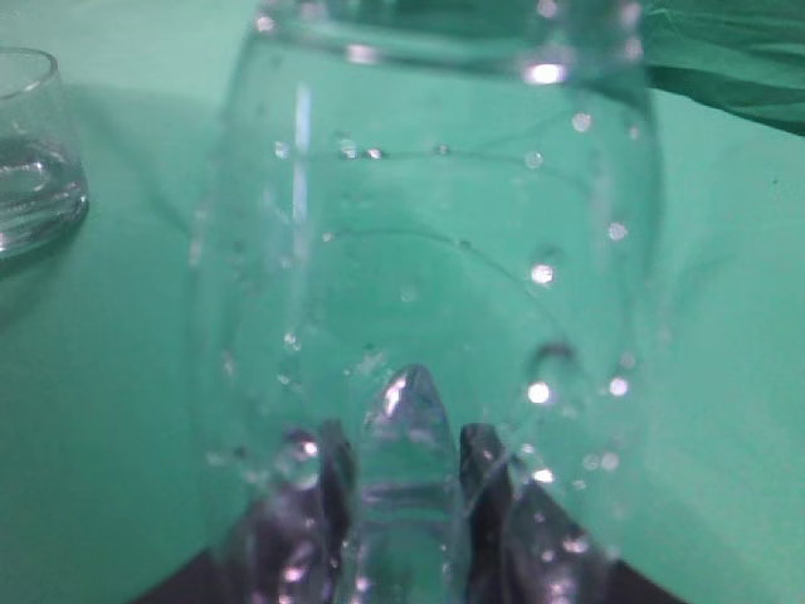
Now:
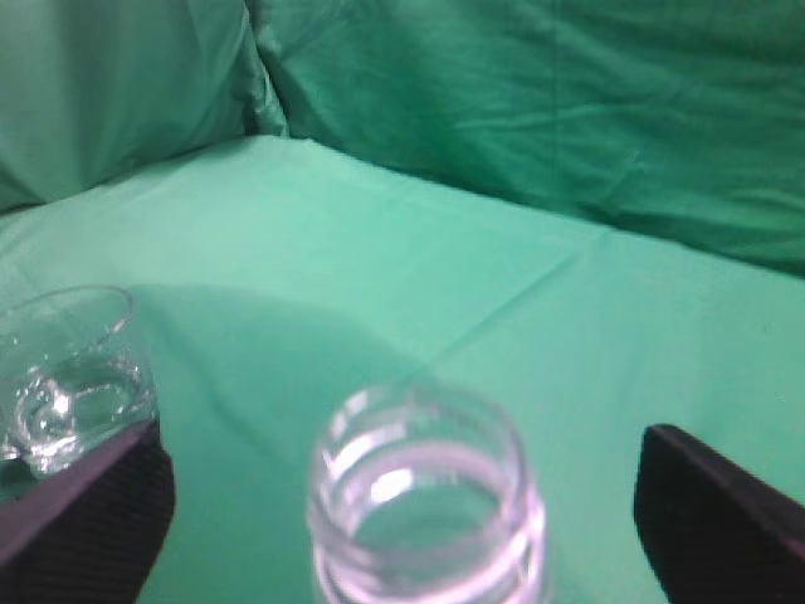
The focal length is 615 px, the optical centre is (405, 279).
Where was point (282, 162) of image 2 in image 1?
out of view
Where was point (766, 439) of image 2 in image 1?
[789, 248]
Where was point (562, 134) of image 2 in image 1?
out of view
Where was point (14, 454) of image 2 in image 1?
out of view
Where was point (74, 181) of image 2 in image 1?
out of view
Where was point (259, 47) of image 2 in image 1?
out of view
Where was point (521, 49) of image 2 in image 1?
out of view
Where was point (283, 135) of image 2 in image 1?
out of view
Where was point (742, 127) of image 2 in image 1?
out of view
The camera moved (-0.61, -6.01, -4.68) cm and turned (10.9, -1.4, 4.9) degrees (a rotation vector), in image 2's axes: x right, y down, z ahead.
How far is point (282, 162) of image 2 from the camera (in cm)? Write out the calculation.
Match in image 1: out of view, so can't triangulate
Estimated depth ≈ 89.0 cm
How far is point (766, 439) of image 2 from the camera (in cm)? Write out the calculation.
Match in image 1: (789, 248)
Lens distortion: small
Without the rotation = (789, 248) rotated by (-10.9, 1.4, -4.9) degrees = (813, 332)
Shift in y = 332 - 439 = -107 px
Pixels from centre = 332 - 279 = 53 px
Depth = (focal length · move down - pixels from centre · move ahead) / shift = (615 · (-6.01) - 53 · (-4.68)) / (-107) = (-3696.15 - (-248.04)) / (-107) = -3448.11 / (-107) = 32.2 cm
